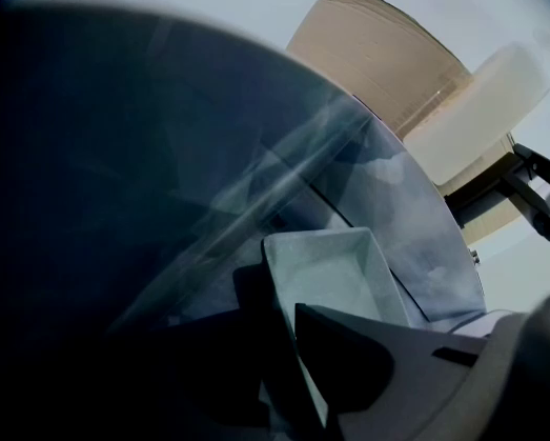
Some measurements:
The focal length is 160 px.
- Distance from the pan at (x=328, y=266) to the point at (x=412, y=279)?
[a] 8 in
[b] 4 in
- a
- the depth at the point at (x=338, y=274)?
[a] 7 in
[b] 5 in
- a
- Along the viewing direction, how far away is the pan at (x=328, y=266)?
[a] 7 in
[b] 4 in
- a
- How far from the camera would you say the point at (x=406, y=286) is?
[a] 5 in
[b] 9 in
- b
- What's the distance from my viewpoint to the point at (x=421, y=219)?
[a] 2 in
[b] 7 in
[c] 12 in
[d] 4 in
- b
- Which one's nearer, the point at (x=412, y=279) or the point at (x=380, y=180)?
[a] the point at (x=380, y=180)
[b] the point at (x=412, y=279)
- a
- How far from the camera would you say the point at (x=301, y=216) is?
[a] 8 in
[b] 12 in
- a
